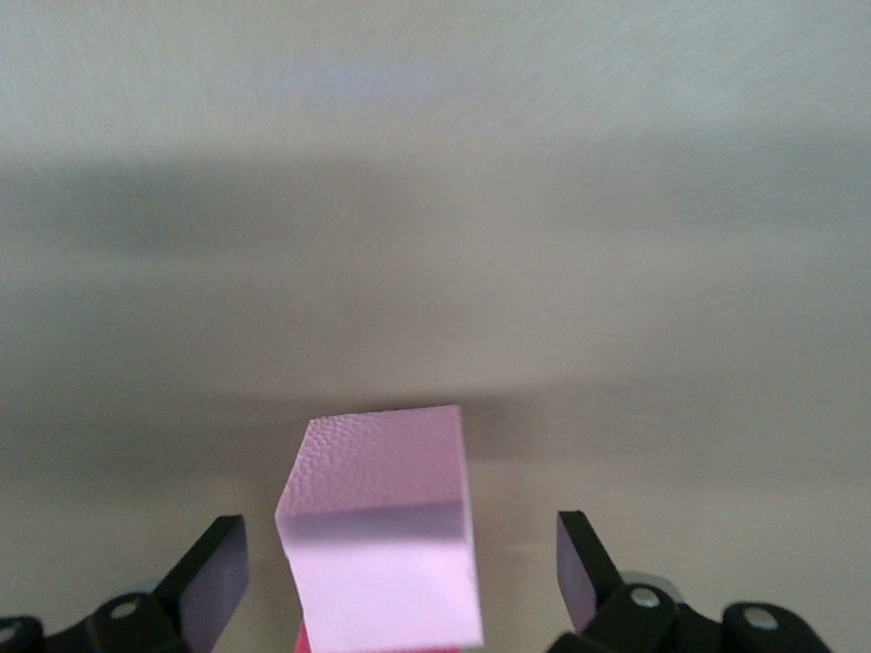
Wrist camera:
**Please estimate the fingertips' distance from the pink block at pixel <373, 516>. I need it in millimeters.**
14 mm, roughly.

